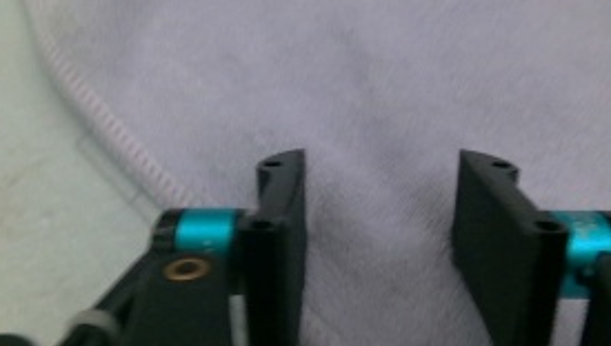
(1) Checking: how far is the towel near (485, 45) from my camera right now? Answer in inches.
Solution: The depth is 4.7 in.
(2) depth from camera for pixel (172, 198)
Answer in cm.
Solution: Somewhere near 10.2 cm.
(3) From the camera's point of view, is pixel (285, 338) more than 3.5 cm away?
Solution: Yes.
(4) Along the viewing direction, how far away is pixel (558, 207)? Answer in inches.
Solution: Its depth is about 3.8 in.
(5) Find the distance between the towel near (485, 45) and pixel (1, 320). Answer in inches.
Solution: I'd say 5.1 in.
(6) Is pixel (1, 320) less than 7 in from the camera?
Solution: Yes.
